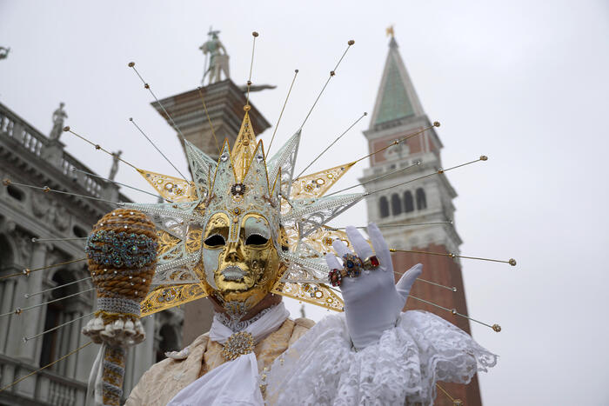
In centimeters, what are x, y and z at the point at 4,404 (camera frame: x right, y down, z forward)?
(-476, 321, 1005)

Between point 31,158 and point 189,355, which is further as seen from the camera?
point 31,158

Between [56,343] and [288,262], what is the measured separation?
33.4 feet

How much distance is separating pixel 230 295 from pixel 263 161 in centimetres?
82

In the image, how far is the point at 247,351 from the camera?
3.03 meters

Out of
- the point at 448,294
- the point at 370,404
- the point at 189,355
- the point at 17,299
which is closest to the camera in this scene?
the point at 370,404

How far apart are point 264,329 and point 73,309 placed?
10144mm

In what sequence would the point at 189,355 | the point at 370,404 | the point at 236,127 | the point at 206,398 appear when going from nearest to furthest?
the point at 370,404, the point at 206,398, the point at 189,355, the point at 236,127

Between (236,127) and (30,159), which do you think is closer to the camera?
(236,127)

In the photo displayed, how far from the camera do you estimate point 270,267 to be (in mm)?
3119

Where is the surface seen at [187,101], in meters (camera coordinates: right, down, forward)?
(-1.00, -0.87, 5.42)

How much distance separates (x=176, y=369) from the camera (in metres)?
3.23

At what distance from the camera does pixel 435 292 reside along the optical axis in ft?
95.8

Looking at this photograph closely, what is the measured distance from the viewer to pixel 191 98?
17.7 feet

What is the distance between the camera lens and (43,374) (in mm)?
11164

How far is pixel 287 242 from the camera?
340 centimetres

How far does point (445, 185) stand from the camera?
34500 millimetres

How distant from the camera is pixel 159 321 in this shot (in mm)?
13766

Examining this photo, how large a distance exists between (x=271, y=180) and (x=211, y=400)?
1268mm

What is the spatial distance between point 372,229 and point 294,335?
34.7 inches

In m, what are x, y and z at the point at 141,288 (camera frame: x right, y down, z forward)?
(-0.62, 0.32, 2.40)

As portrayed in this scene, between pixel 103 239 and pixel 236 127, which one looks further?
pixel 236 127

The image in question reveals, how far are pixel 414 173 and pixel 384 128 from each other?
11.1ft
